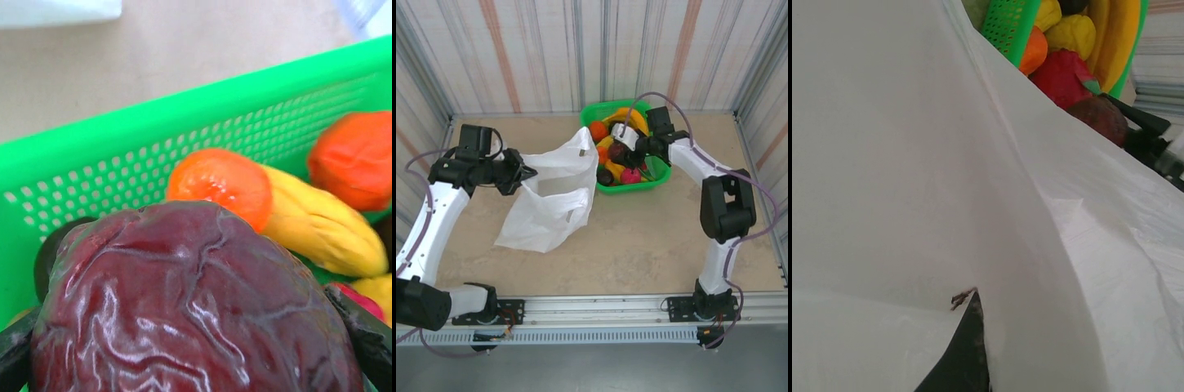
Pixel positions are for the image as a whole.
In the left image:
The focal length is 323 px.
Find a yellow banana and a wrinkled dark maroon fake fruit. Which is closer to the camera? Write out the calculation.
Yellow banana: pixel (318, 225), depth ≈ 20.5 cm
Wrinkled dark maroon fake fruit: pixel (192, 302), depth ≈ 6.5 cm
Depths: 6.5 < 20.5
Answer: wrinkled dark maroon fake fruit
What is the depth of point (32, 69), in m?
0.267
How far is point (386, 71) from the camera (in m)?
0.220
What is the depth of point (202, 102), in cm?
16.6
